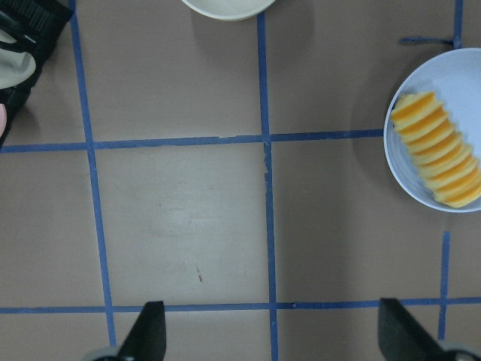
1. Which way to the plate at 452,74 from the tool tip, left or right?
Confirmed: right.
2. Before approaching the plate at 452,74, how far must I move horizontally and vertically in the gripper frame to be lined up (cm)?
It's 25.0cm right and 16.0cm up in the gripper's frame.
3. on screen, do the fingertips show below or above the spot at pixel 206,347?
In the photo, the fingertips are above the spot at pixel 206,347.
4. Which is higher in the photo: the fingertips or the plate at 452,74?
In the photo, the plate at 452,74 appears higher than the fingertips.
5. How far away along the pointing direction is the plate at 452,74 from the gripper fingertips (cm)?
30.1cm or so.
